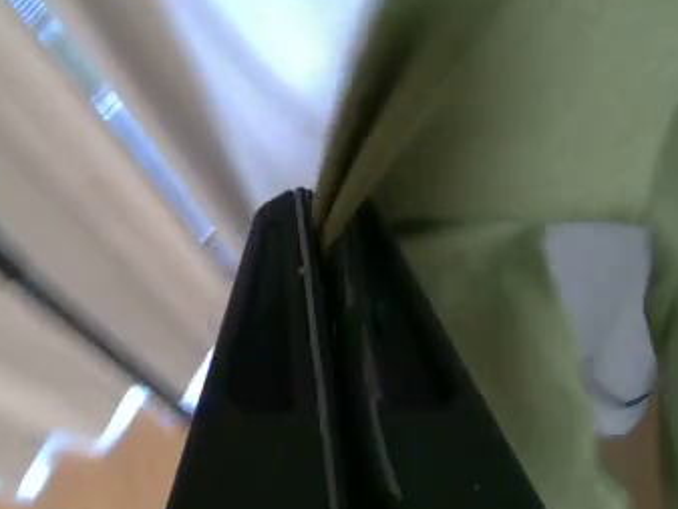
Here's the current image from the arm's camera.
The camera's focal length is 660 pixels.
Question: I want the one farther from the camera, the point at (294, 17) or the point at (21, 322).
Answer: The point at (21, 322).

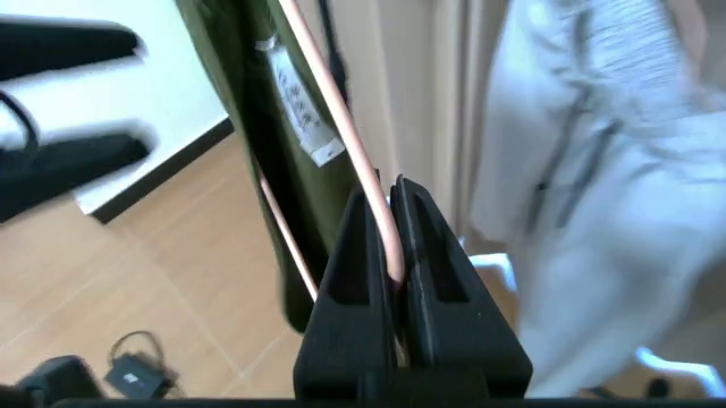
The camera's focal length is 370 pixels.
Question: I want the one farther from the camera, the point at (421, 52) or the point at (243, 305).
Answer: The point at (243, 305).

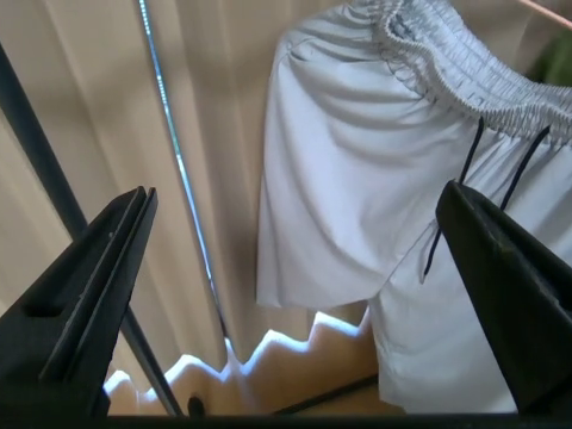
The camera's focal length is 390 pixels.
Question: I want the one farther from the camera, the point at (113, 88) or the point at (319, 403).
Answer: The point at (319, 403).

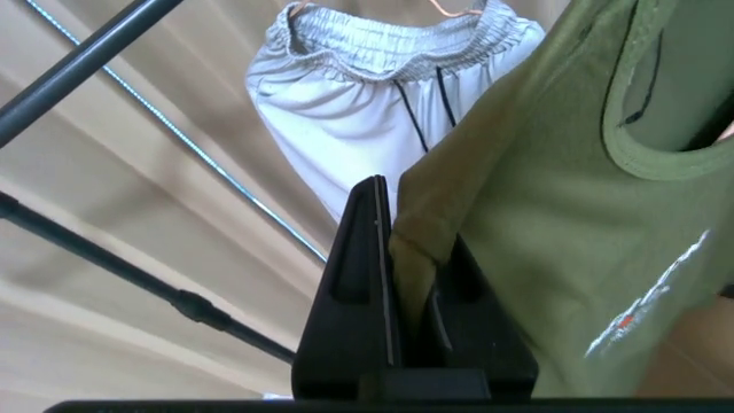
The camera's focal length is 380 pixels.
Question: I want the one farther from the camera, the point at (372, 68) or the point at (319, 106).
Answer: The point at (319, 106).

